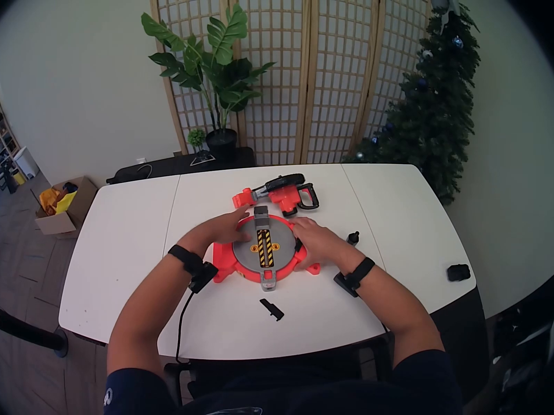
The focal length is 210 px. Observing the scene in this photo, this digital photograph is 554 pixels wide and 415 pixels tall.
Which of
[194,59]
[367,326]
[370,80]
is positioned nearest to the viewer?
[367,326]

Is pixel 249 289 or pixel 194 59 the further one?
pixel 194 59

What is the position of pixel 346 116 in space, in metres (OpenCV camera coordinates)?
(0.456, -0.590, 1.239)

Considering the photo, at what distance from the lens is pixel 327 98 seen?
1.126 meters

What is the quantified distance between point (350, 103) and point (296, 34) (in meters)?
0.547

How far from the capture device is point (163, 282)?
0.297m

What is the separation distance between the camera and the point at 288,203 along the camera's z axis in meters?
0.584

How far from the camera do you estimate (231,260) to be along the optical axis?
1.544ft

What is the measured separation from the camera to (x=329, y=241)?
434 millimetres

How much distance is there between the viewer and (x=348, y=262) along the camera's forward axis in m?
0.392

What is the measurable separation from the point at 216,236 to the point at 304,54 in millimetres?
1046

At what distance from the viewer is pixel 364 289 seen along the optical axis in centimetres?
36.5

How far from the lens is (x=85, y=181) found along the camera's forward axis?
3.902 ft

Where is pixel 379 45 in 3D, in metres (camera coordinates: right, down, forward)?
(0.626, -0.952, 0.868)

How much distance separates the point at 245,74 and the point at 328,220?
0.867m

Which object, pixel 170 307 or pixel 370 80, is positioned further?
pixel 370 80

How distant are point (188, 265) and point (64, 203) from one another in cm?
166.3

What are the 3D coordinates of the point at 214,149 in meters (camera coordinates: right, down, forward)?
(-0.358, -0.336, 1.158)

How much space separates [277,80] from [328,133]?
1.622ft

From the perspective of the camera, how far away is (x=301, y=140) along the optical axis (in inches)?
52.44

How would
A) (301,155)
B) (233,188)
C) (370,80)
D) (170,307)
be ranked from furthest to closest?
(301,155)
(370,80)
(233,188)
(170,307)

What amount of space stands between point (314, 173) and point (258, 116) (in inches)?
26.34

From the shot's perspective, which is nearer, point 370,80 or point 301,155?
point 370,80
